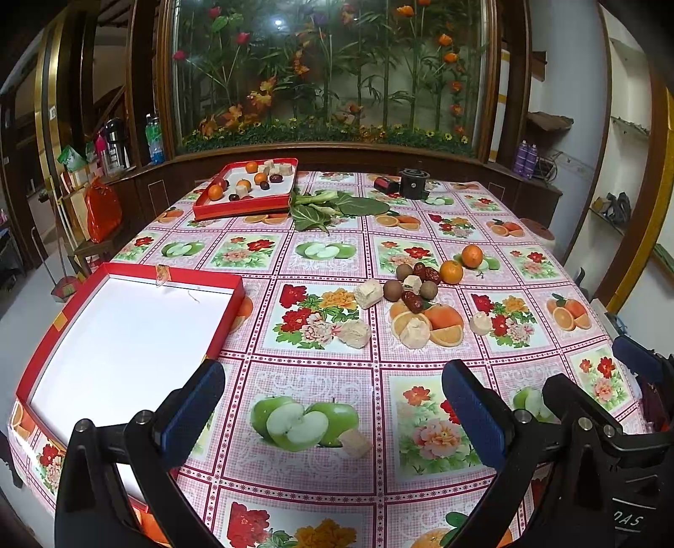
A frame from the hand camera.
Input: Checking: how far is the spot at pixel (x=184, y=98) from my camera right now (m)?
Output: About 0.995 m.
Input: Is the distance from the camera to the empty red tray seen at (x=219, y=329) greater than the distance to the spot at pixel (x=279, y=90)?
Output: No.
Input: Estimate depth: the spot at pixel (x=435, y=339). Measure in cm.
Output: About 25.8 cm.
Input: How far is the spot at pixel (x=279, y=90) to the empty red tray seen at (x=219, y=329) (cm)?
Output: About 130.2 cm.
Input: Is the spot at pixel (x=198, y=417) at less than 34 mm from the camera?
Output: No.
